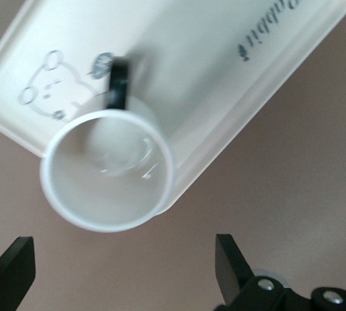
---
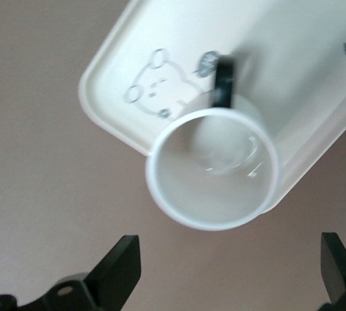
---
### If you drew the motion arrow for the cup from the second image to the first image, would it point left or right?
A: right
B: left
B

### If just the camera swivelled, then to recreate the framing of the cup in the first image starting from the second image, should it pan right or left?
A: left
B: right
B

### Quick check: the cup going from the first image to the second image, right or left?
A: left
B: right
B

